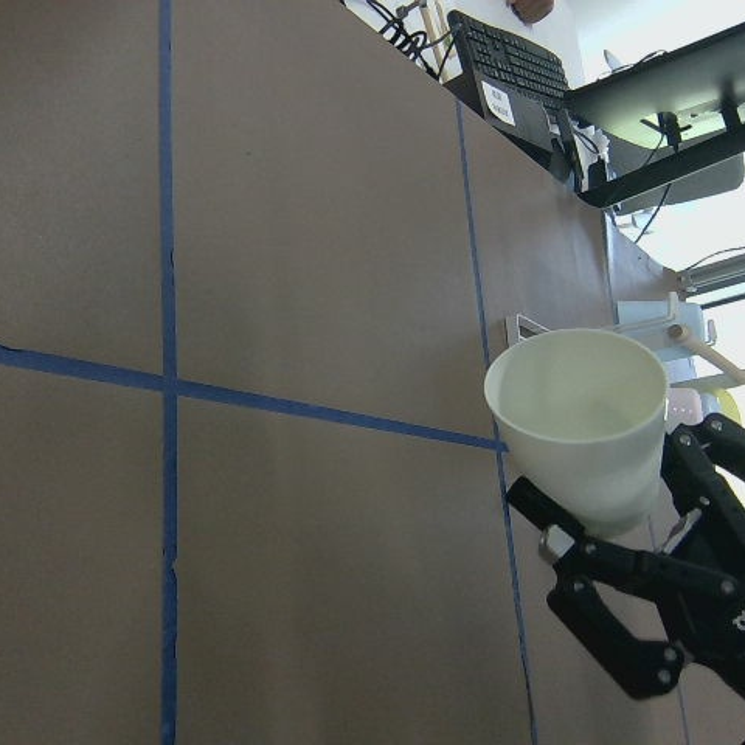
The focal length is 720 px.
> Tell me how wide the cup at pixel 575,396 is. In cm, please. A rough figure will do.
Something like 7cm.
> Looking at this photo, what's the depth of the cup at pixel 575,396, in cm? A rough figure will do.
Roughly 36cm from the viewpoint.
